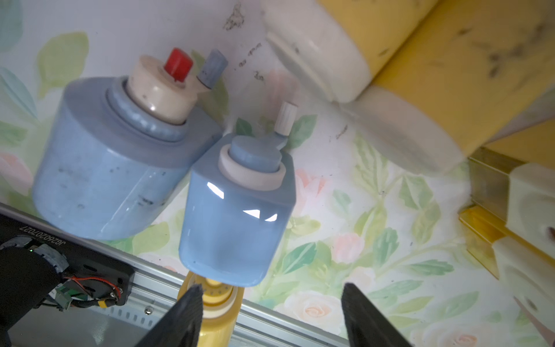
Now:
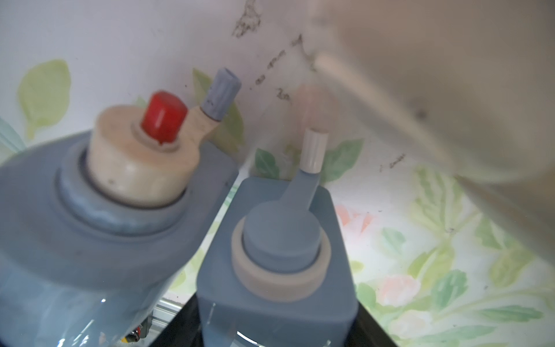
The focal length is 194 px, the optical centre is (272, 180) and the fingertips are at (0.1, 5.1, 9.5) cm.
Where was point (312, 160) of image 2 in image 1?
[285, 122]
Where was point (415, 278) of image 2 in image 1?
[360, 236]
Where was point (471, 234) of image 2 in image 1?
[396, 196]
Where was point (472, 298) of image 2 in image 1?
[403, 254]
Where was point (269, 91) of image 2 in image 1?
[249, 72]
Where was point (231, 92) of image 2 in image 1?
[220, 66]
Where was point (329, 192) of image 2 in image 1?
[292, 158]
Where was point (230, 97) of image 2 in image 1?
[219, 70]
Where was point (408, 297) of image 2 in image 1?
[355, 254]
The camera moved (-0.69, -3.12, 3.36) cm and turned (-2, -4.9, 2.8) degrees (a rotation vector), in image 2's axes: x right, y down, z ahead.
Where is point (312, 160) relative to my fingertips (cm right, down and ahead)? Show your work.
In image 1: (285, 122)
Lens distortion: small, but non-square pixels can throw off triangulation
Depth ≈ 10.4 cm
Right of the camera = (x − centre x) × depth / focal length = (312 − 272) × 10.4 / 194 = 2.1 cm
Down from the camera = (y − centre y) × depth / focal length = (160 − 180) × 10.4 / 194 = -1.1 cm
From the fingertips = (right, down, depth) − fingertips = (2.1, -1.1, 10.4) − (0.1, 5.1, 9.5) = (2.0, -6.2, 0.9) cm
Between the fingers? no
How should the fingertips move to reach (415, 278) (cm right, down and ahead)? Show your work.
In image 1: (360, 236)
Lens distortion: small
With the camera's turn undone = (360, 236) rotated by (2, 4.9, -2.8) degrees = (383, 226)
Parallax in y = 226 − 278 = -52 px
Pixels from centre = 226 − 180 = 46 px
Depth = (focal length × move down − pixels from centre × move ahead) / parallax = (194 × (-3.12) − 46 × 3.36) / (-52) = (-605.28 − 154.56) / (-52) = -759.84 / (-52) = 14.6 cm
Right of the camera ≈ 10.8 cm
Down from the camera ≈ 6.9 cm
From the fingertips = (right, down, depth) − fingertips = (10.8, 6.9, 14.6) − (0.1, 5.1, 9.5) = (10.7, 1.8, 5.1) cm
Between the fingers? no
